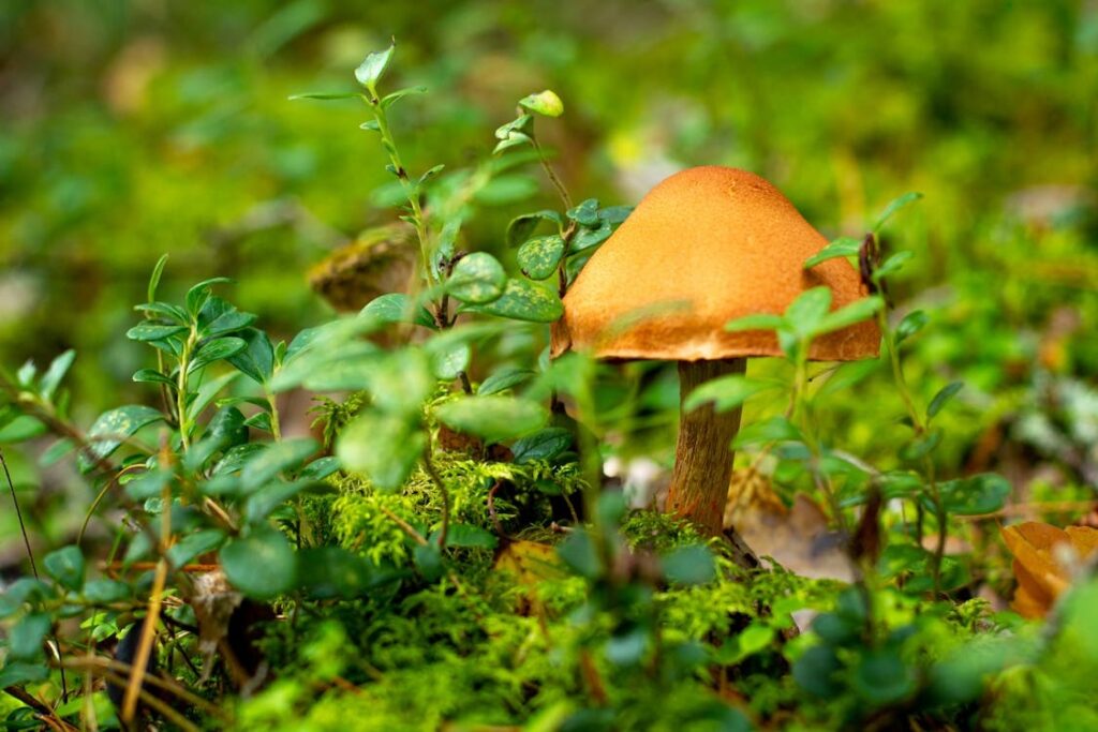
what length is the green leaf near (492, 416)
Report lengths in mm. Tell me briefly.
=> Around 17 mm long.
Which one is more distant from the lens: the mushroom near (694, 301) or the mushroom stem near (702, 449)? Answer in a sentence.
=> The mushroom stem is further.
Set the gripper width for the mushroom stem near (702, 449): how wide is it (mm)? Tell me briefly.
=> roughly 11 mm
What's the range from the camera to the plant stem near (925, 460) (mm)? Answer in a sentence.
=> The camera is 223 mm from the plant stem near (925, 460).
